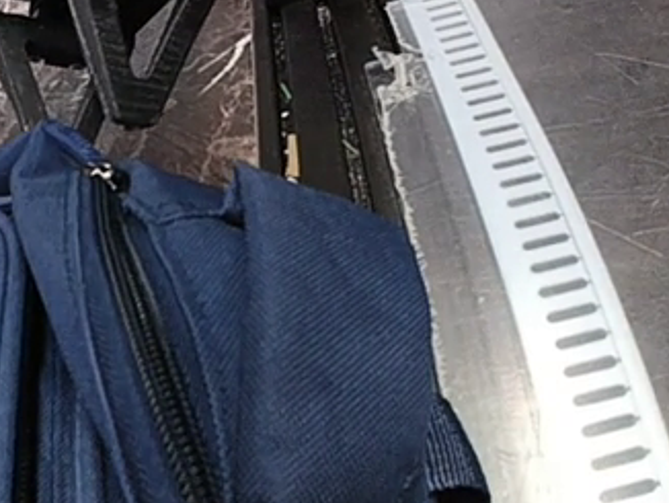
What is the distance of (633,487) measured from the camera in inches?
7.46

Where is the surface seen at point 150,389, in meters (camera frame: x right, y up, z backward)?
(-0.028, -0.022, -0.106)

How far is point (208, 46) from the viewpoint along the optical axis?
40.7 centimetres

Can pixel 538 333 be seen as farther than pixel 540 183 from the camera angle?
No

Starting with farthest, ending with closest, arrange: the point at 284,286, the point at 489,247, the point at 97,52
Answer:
the point at 489,247 → the point at 97,52 → the point at 284,286

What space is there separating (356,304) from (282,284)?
0.014 metres

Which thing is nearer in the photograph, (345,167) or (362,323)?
(362,323)

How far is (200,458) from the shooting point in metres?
0.101

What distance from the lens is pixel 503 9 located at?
357 mm

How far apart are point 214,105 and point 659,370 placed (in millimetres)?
256

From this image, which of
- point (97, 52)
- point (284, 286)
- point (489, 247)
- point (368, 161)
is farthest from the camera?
point (368, 161)

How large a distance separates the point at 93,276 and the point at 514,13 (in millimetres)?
298

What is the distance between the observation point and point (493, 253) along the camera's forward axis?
0.257m

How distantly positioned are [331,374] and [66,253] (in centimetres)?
5.7

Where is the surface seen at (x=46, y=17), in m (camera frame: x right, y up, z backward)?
(-0.114, 0.095, -0.257)

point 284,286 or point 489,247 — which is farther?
point 489,247

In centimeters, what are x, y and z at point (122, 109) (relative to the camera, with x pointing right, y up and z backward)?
(-6.5, 4.4, -20.7)

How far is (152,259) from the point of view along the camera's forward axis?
0.126 metres

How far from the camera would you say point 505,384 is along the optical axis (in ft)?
0.730

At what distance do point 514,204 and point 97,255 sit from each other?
186 millimetres

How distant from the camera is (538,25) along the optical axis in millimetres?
339

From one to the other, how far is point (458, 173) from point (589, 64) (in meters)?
0.092

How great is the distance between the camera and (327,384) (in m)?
0.112
